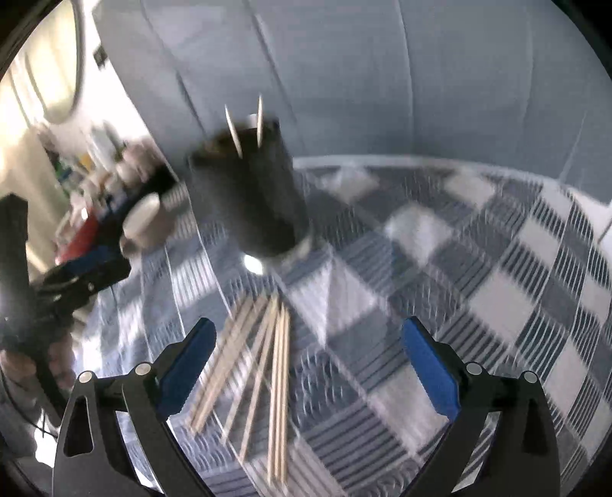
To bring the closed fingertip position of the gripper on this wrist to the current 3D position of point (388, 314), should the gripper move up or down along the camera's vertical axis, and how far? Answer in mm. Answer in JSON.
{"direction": "down", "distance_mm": 27}

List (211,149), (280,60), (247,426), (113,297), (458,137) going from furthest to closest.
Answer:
(113,297) → (458,137) → (280,60) → (211,149) → (247,426)

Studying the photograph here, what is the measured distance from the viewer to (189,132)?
1.410ft

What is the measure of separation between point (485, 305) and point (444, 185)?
0.211 meters

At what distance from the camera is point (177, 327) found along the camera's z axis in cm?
28.8

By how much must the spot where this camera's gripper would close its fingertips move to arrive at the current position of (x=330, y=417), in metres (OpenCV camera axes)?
(0.024, 0.119, 0.056)

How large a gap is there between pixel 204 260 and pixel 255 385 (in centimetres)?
21.2

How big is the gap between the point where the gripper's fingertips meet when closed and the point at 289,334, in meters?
0.130

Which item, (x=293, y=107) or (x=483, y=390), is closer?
(x=483, y=390)

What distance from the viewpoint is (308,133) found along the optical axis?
38.3 cm

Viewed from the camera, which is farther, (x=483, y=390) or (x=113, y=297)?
(x=113, y=297)

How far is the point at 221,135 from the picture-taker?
24.8cm

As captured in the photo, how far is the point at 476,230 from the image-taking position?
0.263 metres

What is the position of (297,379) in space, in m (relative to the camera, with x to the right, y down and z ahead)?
(-0.007, 0.127, 0.217)

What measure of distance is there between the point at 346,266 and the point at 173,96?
0.480m

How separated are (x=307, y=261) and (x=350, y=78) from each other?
0.927 feet

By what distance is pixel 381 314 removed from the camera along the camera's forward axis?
23.7 centimetres

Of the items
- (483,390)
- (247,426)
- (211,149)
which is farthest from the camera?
(211,149)

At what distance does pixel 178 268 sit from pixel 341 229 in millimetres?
274

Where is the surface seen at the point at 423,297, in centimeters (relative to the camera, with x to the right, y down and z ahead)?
(13.1, 4.7, 23.4)

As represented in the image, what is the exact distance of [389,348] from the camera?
0.213m

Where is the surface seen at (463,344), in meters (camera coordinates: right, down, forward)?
(0.164, 0.093, 0.190)

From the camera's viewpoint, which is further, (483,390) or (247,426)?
(247,426)

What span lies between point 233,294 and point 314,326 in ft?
0.393

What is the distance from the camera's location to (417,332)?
3.64 inches

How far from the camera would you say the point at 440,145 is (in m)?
0.321

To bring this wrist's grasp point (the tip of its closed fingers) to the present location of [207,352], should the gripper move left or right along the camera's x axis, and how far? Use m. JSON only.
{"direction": "left", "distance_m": 0.047}
